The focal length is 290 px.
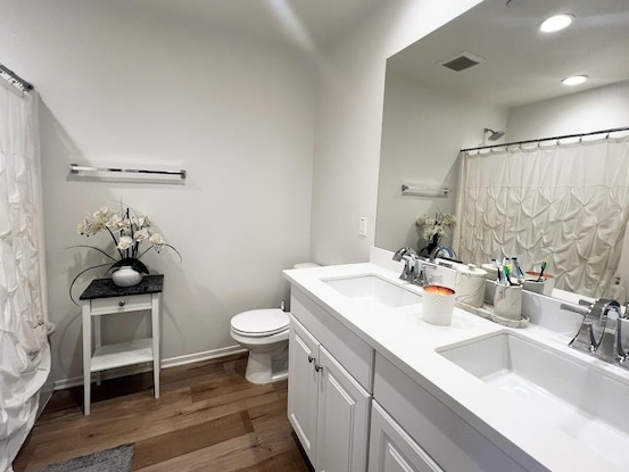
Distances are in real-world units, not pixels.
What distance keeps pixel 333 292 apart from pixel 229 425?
1.08 m

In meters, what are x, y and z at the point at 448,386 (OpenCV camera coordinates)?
(0.31, 0.34, 0.69)

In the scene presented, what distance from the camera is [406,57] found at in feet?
4.86

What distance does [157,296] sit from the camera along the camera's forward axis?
183cm

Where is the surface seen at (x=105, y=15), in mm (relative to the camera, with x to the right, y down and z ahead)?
(-1297, -1370, 1740)

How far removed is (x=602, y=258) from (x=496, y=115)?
638mm

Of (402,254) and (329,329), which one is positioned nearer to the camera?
(329,329)

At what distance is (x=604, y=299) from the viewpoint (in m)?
0.88

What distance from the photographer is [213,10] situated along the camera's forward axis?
182cm

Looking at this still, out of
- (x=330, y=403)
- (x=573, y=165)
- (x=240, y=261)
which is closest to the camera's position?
(x=573, y=165)

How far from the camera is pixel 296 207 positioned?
2467 mm

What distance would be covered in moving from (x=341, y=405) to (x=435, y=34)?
5.38 feet

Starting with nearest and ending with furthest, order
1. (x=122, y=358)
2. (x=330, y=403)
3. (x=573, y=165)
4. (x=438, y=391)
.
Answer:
1. (x=438, y=391)
2. (x=573, y=165)
3. (x=330, y=403)
4. (x=122, y=358)

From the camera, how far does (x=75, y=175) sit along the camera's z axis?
181 centimetres

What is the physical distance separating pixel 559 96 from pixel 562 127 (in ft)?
0.36

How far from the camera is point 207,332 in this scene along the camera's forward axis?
7.58ft

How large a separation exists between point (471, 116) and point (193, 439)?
212cm

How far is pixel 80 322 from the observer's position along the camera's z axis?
1.95 m

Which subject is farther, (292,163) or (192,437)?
(292,163)

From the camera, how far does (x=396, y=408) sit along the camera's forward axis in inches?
33.7

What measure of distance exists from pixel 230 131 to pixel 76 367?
1907 millimetres

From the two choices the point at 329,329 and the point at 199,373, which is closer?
the point at 329,329

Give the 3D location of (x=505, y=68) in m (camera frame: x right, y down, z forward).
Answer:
(0.76, -0.67, 1.13)
